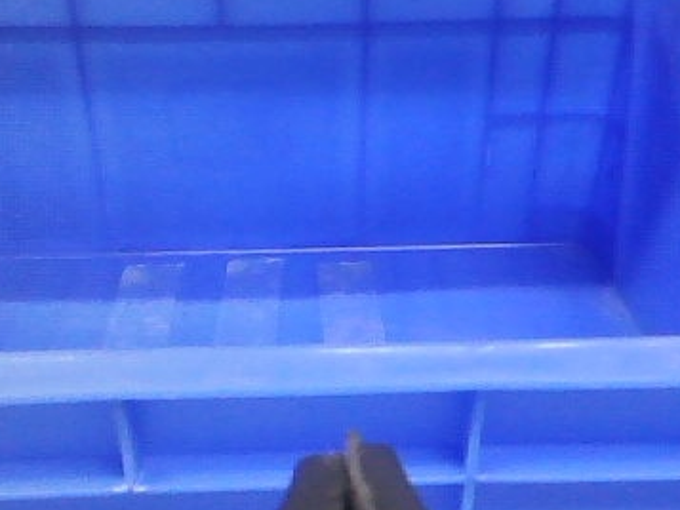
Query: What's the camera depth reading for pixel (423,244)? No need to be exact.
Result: ~19 in
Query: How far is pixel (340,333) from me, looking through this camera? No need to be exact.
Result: ~17 in
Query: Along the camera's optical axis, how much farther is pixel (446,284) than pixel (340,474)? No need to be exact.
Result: ~14 in
